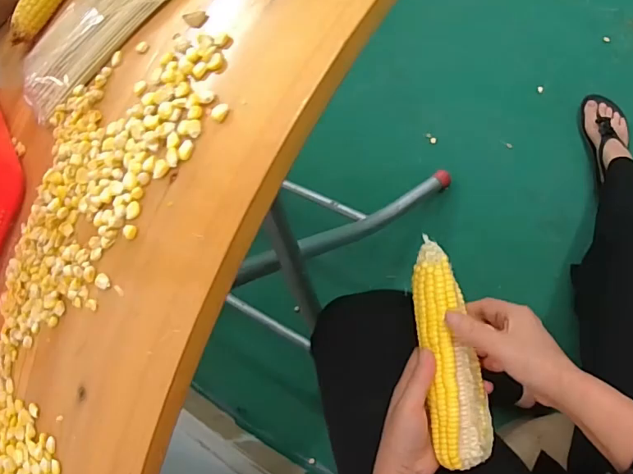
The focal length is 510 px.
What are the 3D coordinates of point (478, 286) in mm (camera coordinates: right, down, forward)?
(307, 92, 920)

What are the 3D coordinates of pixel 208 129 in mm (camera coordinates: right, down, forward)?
(-70, -68, 310)

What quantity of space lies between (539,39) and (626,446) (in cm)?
97.3

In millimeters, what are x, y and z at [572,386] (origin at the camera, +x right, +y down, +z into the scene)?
(188, 110, 328)

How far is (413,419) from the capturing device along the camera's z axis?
38.6 centimetres

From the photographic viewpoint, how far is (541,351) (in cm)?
35.1

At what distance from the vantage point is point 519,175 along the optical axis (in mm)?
937

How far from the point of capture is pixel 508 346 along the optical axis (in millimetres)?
360

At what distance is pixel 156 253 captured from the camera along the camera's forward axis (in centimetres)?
30.4

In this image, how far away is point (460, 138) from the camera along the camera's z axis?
3.295 ft

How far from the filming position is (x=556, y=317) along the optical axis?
33.75 inches

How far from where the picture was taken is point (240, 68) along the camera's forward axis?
314mm

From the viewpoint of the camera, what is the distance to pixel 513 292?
2.910 ft
